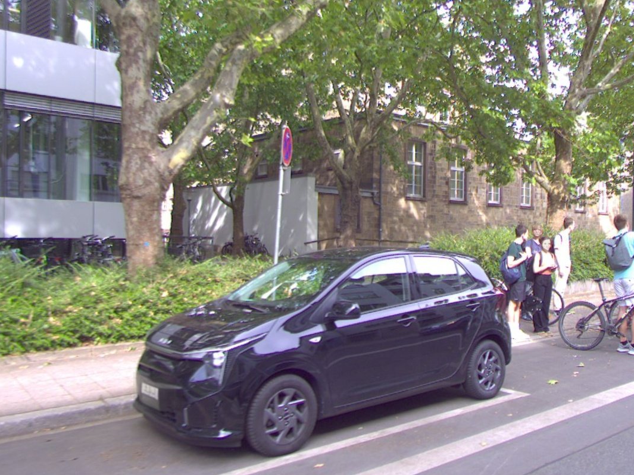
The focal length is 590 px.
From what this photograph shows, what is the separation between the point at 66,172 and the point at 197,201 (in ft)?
51.6

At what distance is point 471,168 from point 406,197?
3.96 m

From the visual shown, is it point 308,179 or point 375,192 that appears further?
point 375,192

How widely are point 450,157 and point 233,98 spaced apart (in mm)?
22948

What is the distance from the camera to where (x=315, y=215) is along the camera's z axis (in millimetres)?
27951

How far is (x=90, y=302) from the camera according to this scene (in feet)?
25.1

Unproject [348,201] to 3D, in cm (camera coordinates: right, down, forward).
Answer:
(125, -130, 2233)

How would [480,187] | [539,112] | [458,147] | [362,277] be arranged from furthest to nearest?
[480,187], [458,147], [539,112], [362,277]

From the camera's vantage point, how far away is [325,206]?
94.1ft

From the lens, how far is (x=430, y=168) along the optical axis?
33.0 m

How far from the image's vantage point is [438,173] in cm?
3336

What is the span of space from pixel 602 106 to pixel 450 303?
25377mm

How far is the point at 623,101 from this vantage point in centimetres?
2836

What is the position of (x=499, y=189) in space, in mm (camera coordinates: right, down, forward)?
(11827, -2992, 37306)

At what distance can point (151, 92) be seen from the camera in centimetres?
876

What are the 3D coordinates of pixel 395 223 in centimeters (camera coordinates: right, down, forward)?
(429, -75, 3142)

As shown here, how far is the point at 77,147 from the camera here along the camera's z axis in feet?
67.5

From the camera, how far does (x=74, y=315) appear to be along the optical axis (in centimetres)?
743

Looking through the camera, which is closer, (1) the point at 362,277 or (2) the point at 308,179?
(1) the point at 362,277

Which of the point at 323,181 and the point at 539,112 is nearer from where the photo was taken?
the point at 539,112

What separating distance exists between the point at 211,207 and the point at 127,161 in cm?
2760

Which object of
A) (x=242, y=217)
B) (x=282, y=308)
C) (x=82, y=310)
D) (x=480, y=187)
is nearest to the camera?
(x=282, y=308)

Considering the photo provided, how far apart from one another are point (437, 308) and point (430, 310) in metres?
0.26
